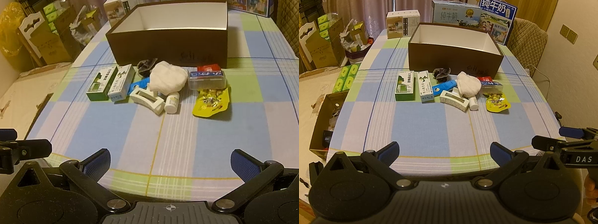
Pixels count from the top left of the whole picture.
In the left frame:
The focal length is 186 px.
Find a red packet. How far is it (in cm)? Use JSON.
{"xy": [208, 67], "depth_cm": 45.9}
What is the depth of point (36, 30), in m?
1.111
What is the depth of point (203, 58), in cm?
47.2
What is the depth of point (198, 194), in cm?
28.2
